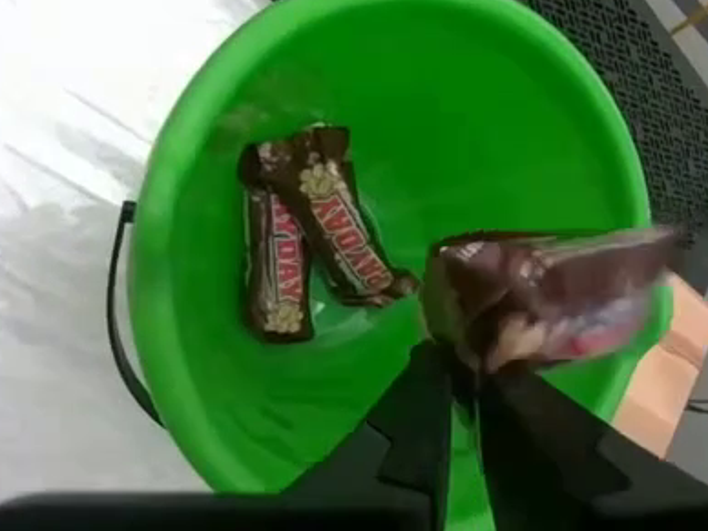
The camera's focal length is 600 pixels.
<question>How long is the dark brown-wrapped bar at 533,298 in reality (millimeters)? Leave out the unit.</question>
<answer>43</answer>
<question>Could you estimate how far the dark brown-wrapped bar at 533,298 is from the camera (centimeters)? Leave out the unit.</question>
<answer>10</answer>
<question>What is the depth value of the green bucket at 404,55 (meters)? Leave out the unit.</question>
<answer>0.19</answer>
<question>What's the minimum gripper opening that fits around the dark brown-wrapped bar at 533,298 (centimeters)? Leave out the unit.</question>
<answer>2</answer>
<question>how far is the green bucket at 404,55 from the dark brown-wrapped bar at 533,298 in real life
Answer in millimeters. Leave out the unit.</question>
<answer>124</answer>
